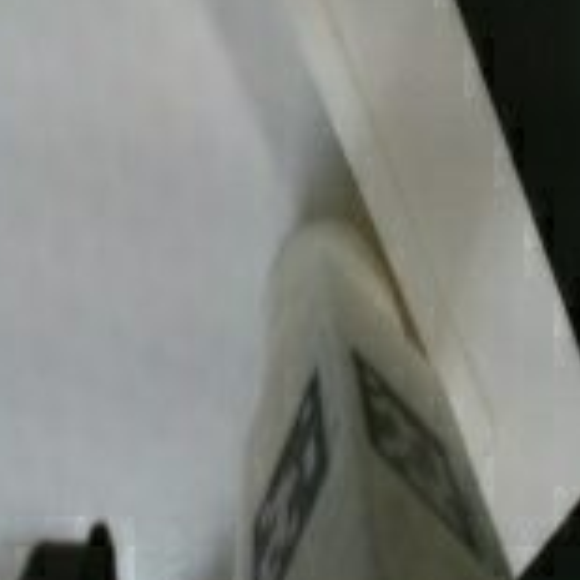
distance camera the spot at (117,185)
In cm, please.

Looks like 14.3 centimeters.

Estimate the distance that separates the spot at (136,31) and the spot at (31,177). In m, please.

Roughly 0.032 meters.

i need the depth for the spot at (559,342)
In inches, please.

About 5.0 inches.

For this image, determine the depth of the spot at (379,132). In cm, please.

About 11.7 centimeters from the camera.

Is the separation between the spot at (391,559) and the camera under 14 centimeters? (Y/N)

Y.

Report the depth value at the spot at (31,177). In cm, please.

Somewhere near 14.2 centimeters.

